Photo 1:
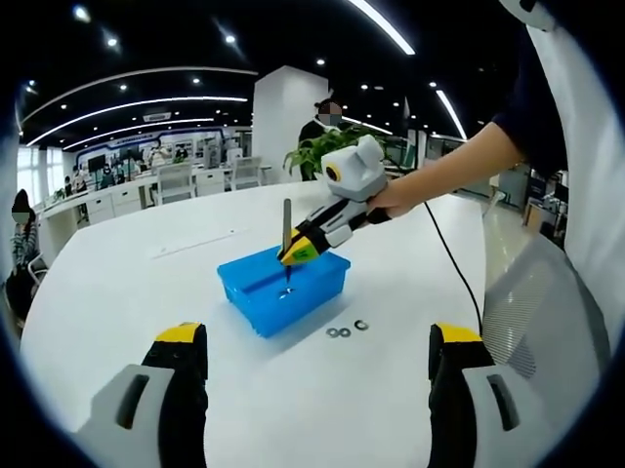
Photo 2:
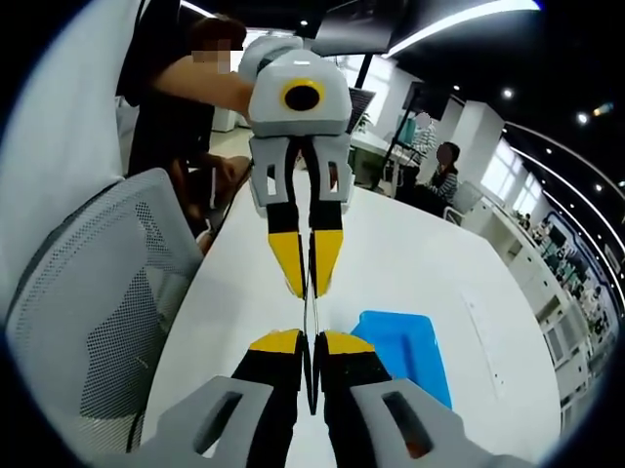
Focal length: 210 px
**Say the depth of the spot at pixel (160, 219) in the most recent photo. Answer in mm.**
224 mm.

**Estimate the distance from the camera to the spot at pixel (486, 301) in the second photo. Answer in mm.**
422 mm.

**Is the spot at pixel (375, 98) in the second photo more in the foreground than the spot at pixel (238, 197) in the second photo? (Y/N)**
N.

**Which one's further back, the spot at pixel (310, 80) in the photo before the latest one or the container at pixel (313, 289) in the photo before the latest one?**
The spot at pixel (310, 80) in the photo before the latest one.

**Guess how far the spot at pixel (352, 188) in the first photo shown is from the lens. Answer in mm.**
250 mm.

